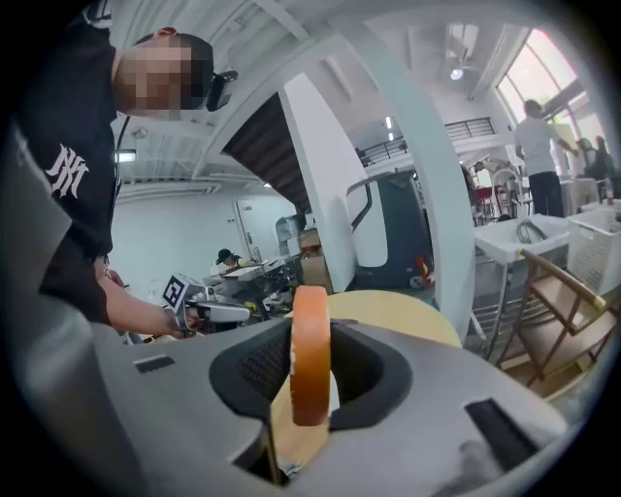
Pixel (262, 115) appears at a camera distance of 146.6 centimetres.
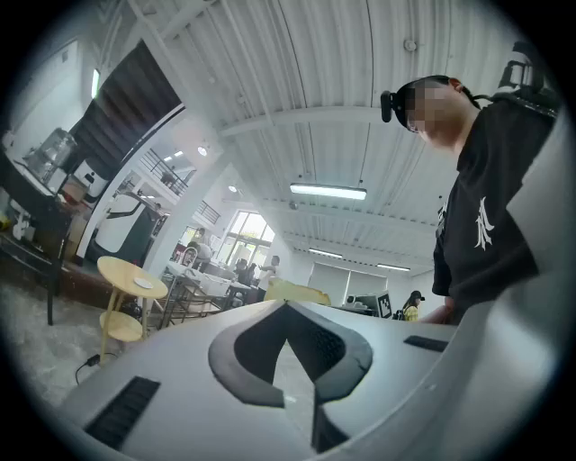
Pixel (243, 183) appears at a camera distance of 248.7 centimetres.
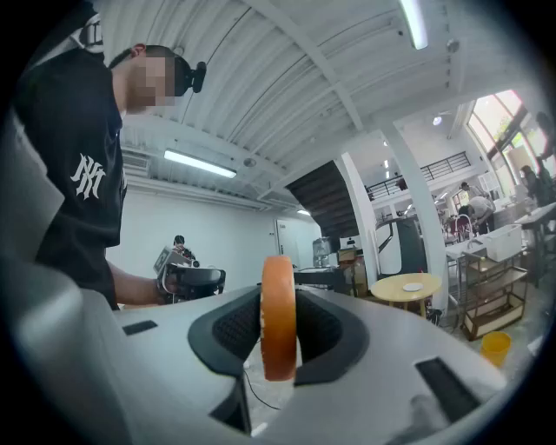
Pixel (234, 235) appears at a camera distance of 326.0 centimetres.
